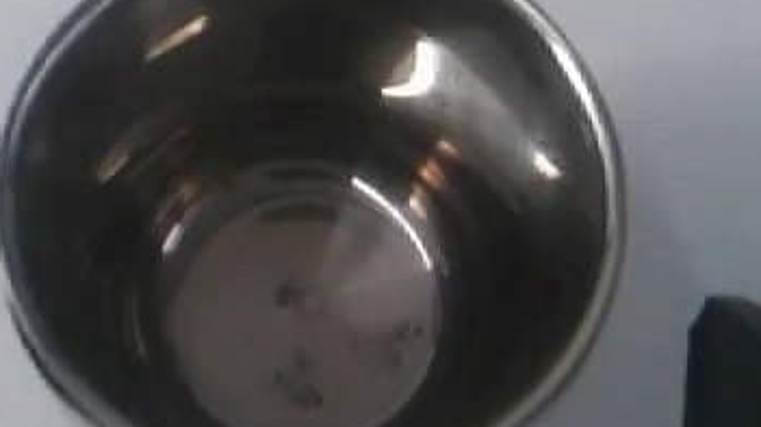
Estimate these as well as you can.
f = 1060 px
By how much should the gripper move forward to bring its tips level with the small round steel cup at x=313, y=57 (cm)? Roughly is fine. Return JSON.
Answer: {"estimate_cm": 5}
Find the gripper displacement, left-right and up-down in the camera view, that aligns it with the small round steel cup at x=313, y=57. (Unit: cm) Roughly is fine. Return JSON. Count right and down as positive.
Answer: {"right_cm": 0, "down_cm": -2}
